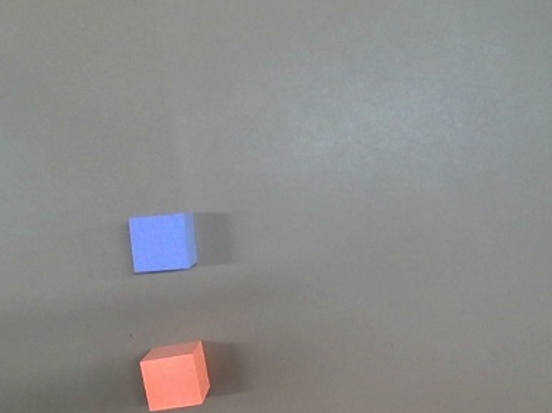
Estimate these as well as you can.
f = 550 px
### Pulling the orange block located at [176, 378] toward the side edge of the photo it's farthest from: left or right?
Right.

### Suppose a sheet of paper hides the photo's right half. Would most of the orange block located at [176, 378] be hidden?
No.

